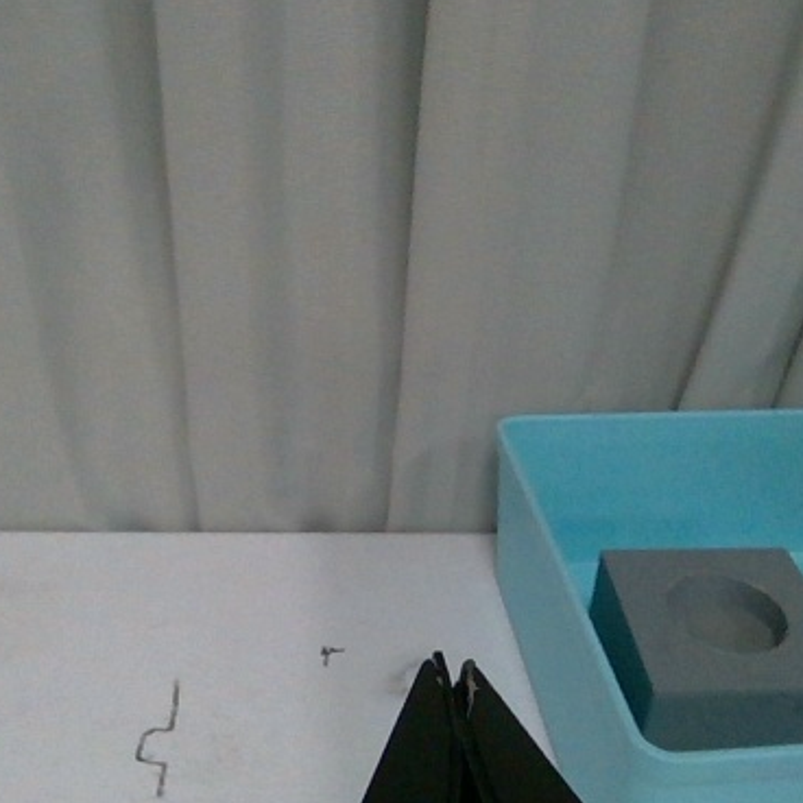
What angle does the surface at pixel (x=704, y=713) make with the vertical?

approximately 2 degrees

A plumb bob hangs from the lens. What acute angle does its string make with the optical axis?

approximately 63 degrees

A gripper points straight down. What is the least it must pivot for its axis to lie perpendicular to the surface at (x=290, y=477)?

approximately 83 degrees

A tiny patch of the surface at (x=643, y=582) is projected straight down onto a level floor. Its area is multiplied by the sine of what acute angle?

approximately 88 degrees

